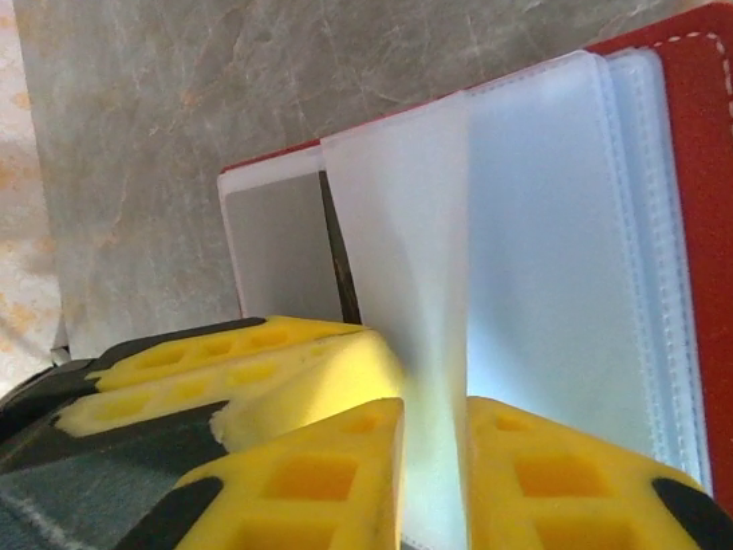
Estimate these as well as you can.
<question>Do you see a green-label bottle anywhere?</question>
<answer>No.</answer>
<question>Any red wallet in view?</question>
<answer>Yes.</answer>
